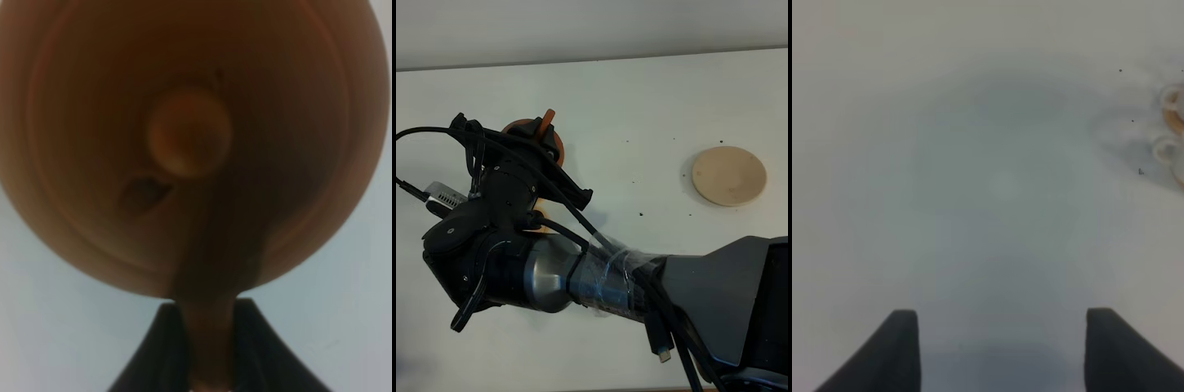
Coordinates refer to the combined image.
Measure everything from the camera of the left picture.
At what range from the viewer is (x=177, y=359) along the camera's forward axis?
9.2 cm

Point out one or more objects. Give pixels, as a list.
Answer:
- teapot (187, 138)

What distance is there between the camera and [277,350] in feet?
0.310

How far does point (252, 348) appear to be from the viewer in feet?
0.307

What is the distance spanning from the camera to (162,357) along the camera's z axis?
0.090 meters

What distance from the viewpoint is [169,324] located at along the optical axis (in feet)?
0.339

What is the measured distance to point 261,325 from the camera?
0.346 feet
